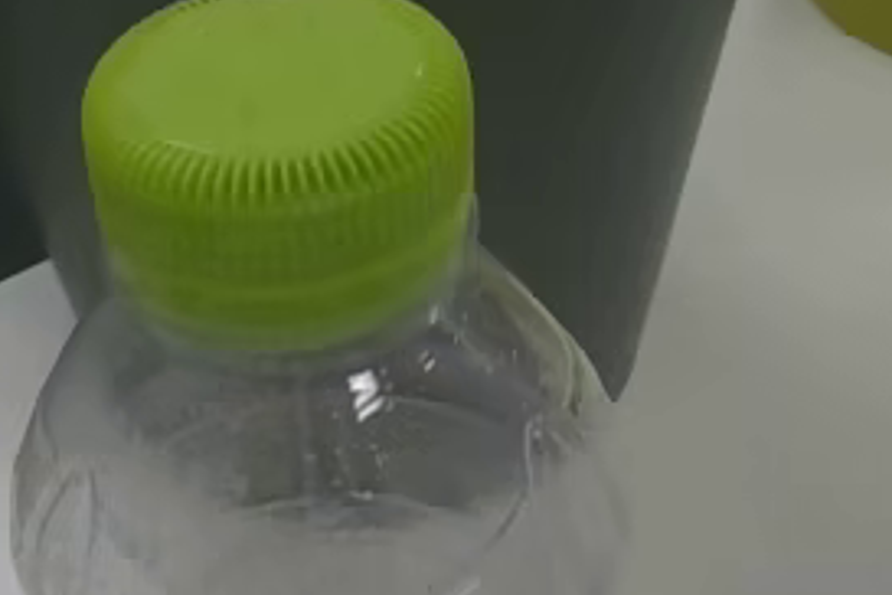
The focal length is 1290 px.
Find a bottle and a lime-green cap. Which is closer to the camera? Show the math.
Bottle: at (328, 560), depth ≈ 11.5 cm
Lime-green cap: at (256, 161), depth ≈ 9.4 cm
Compare the depths: 9.4 < 11.5
Closer: lime-green cap
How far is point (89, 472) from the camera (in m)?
0.12
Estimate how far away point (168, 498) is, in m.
0.12
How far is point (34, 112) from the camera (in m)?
0.26
